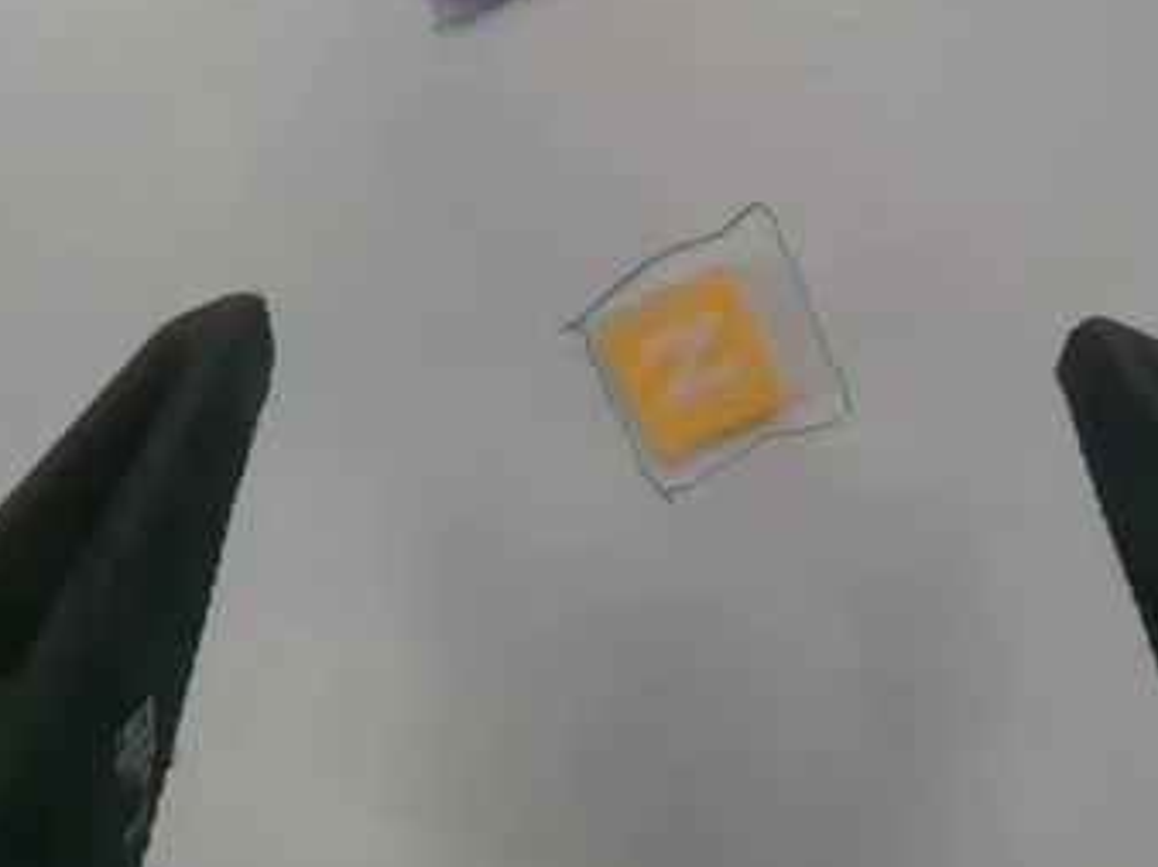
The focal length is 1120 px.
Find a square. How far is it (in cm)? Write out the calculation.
Position in the image: (680, 344)
Opposite edges: (658, 294), (723, 434)
Apparent span = sqrt((723 - 658)**2 + (434 - 294)**2) = 154 px
Actual span ~ 3.2 cm
Distance = focal length * actual span / apparent span = 1120 * 3.2 / 154 = 23.3 cm
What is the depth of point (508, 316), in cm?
24.3
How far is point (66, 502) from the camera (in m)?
0.093
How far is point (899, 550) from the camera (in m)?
0.253
